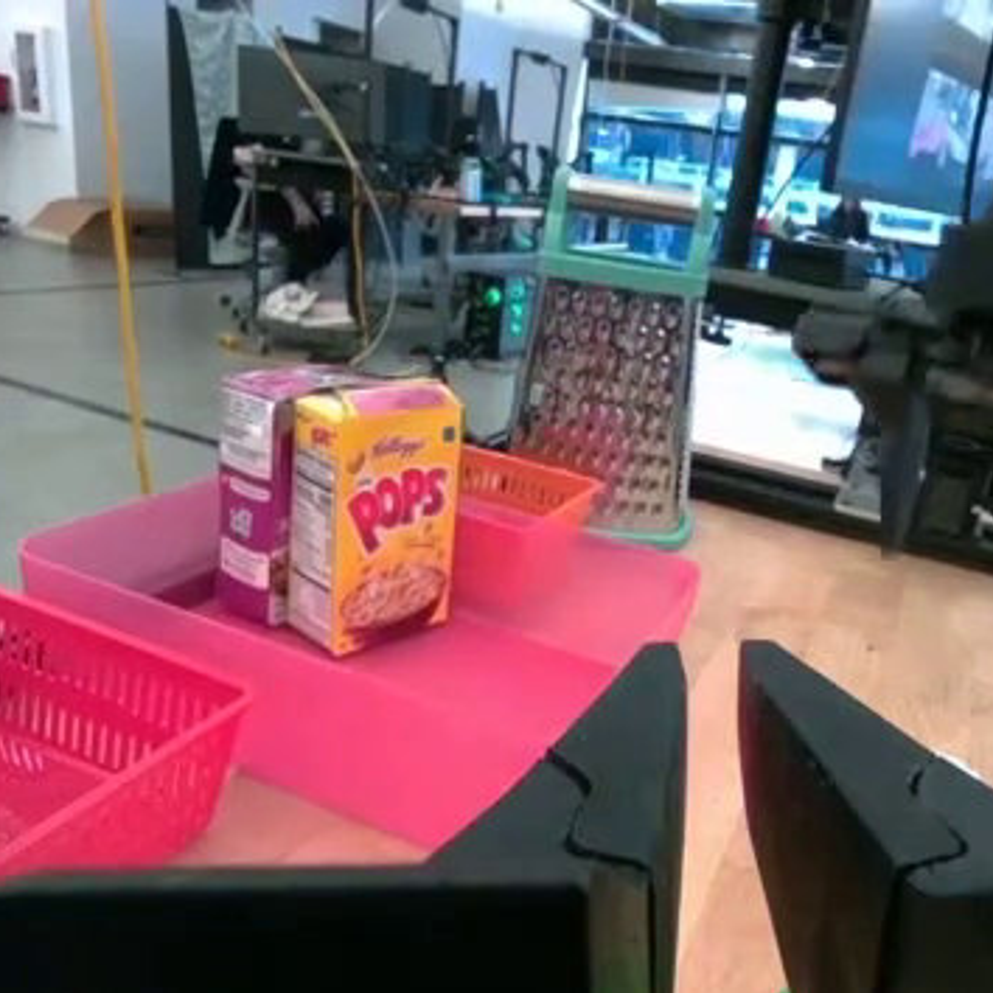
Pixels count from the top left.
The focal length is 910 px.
[request] If the robot picked up the workstation located at (921, 697), which horizontal direction would it need to carry it to reach the box located at (377, 436)?
[reply] left
[request] To drag the workstation located at (921, 697) across to the box located at (377, 436), does it go up or down in the image?
[reply] up
